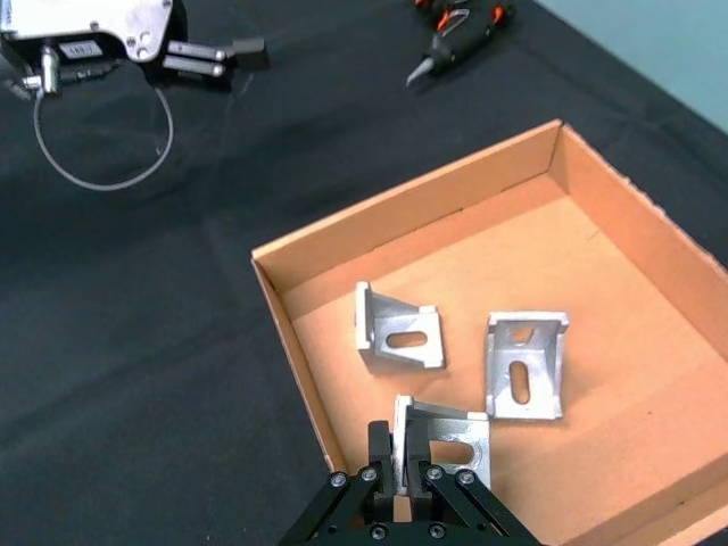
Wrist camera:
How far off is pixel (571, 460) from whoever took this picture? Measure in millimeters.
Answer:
approx. 209 mm
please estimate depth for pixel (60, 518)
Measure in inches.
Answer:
approx. 8.9 in
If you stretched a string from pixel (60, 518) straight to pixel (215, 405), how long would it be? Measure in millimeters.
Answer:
approx. 91 mm
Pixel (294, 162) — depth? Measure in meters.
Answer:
approx. 0.335 m
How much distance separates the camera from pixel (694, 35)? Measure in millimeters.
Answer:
approx. 550 mm
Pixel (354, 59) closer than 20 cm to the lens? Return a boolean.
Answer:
false
